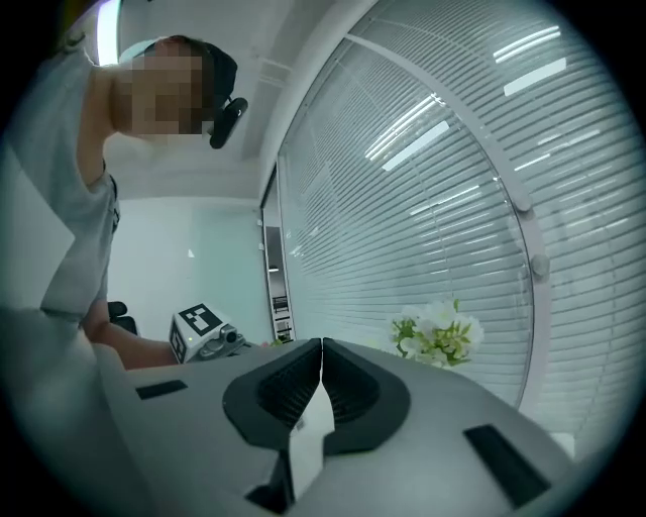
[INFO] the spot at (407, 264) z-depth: 1.2 feet
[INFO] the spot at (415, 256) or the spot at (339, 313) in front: the spot at (415, 256)
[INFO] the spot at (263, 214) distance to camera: 6.6 feet
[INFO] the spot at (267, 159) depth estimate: 5.2 feet
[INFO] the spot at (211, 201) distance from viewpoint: 5.6 feet
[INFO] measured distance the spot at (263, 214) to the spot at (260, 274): 2.7 feet
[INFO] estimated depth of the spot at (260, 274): 5.9 feet
